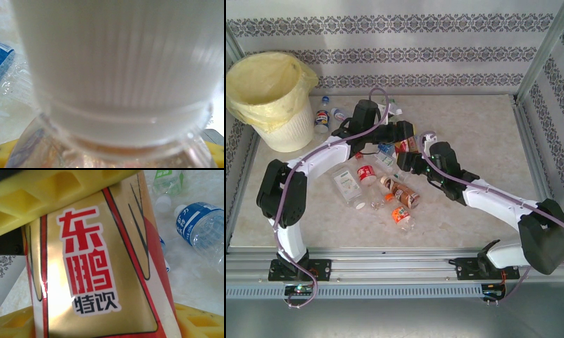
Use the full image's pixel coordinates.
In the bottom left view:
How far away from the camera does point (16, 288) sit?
1.763ft

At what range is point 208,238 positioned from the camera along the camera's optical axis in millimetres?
180

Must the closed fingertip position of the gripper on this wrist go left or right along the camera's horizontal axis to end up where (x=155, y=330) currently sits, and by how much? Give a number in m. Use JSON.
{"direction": "right", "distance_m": 0.017}

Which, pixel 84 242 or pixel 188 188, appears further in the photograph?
pixel 188 188

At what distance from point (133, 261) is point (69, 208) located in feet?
0.113

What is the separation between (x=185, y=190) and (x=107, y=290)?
357 mm

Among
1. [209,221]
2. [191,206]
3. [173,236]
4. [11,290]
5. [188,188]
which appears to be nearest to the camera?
[209,221]

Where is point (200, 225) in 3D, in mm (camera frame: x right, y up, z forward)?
(128, 43, 196)

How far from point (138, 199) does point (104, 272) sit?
3.4 cm

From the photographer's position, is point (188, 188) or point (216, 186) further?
point (188, 188)

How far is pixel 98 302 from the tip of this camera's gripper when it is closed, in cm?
4.1

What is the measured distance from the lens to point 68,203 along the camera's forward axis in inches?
2.15

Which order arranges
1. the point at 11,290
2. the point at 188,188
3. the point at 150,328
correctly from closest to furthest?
the point at 150,328, the point at 188,188, the point at 11,290

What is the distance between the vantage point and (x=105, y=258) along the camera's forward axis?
5.6 centimetres

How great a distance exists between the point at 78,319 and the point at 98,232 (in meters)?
0.036

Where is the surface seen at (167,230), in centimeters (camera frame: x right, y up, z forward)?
(11.9, 5.5, 29.6)

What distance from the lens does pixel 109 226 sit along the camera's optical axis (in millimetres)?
56

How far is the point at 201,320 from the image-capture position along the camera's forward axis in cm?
7.0

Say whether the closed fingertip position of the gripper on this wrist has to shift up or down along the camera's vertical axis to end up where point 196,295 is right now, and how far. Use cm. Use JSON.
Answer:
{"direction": "down", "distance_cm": 2.7}

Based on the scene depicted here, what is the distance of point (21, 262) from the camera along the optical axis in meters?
0.633

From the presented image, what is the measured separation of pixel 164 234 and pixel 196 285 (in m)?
0.122

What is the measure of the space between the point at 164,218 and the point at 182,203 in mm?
52

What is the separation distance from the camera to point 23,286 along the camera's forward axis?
1.702 feet

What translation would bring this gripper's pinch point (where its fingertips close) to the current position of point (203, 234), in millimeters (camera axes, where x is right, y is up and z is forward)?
(127, 65, 96)

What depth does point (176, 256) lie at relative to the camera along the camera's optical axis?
0.257 meters

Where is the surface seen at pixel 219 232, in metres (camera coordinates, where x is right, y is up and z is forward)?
(0.138, 0.030, 0.174)
